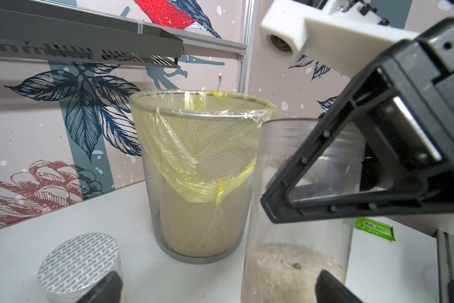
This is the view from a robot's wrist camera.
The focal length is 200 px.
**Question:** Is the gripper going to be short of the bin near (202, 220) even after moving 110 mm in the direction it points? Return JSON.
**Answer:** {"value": true}

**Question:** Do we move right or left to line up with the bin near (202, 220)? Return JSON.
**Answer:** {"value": "left"}

